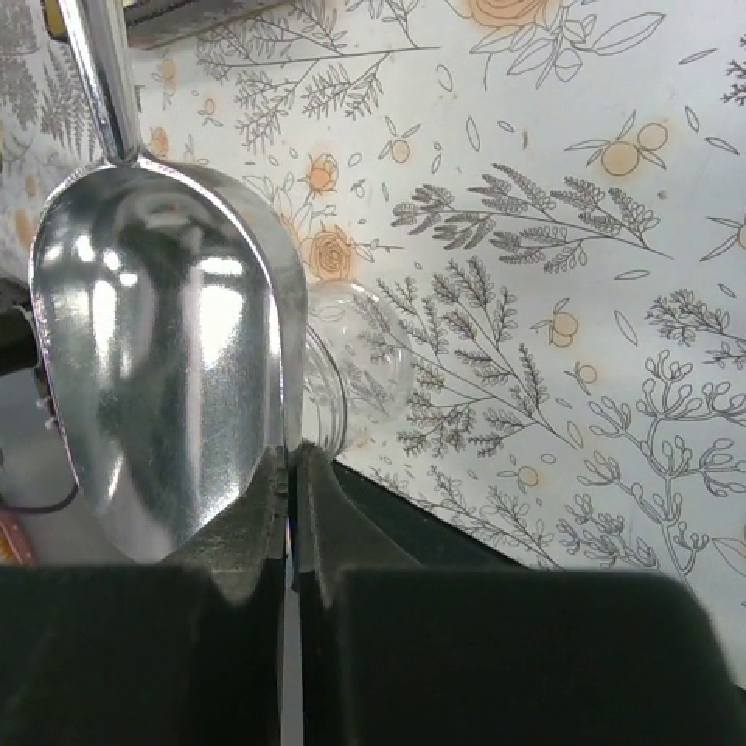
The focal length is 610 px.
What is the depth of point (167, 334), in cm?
14.3
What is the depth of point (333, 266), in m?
0.304
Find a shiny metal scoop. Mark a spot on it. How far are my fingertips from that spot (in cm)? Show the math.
Where the fingertips would meet: pixel (296, 458), depth ≈ 14.9 cm
Shiny metal scoop: pixel (168, 278), depth ≈ 13.7 cm
Ahead = object depth − fingertip depth = 13.7 − 14.9 = -1.2 cm
Right of the fingertips ≈ -2.9 cm
Down from the fingertips ≈ -4.2 cm
Distance = √(ahead² + right² + down²) = √((-1.2)² + (-2.9)² + (-4.2)²) = 5.2 cm
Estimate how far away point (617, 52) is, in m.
0.190
